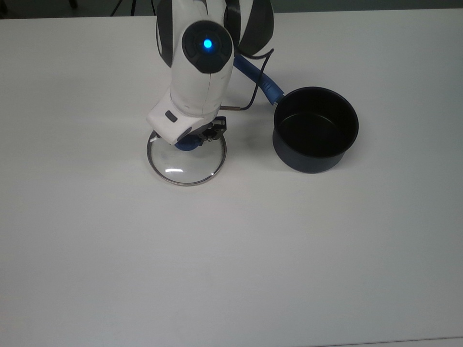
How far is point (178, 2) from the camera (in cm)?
61.5
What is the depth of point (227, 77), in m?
0.600
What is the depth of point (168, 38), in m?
0.616
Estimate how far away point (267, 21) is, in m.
0.650
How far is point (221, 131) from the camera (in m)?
0.832
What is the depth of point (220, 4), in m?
0.627
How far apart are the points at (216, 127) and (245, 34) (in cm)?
22.2
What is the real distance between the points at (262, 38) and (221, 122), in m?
0.207
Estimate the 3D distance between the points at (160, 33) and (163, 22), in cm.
1.6
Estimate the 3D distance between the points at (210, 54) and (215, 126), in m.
0.267
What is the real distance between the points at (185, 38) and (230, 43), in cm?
6.1
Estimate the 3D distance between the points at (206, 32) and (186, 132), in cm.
18.1
